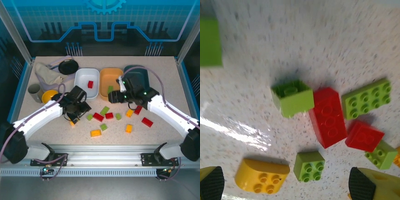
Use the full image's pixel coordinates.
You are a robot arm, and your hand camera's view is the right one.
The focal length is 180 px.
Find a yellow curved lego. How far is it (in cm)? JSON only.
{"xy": [261, 175], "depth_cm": 20.2}
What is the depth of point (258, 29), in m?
0.153
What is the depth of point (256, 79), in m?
0.172
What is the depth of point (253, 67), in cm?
16.6
